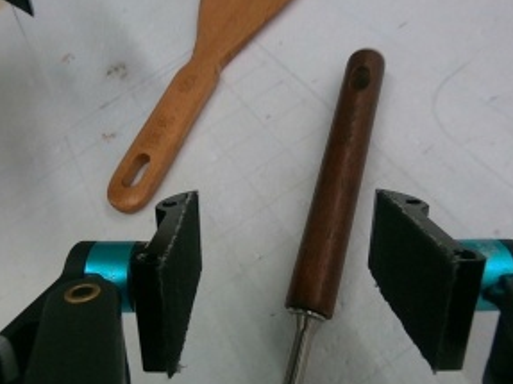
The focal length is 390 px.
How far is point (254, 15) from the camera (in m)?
0.23
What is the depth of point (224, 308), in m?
0.16
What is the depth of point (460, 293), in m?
0.07
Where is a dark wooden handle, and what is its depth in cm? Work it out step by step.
Location: (319, 267)
Edge pixels: (318, 176), (358, 186)
Span in the image = √((358 - 318)² + (186 - 176)²) = 41 px
Actual span ≈ 1.6 cm
Distance = focal length × actual span / span in the image = 390 × 1.6 / 41 = 15.2 cm
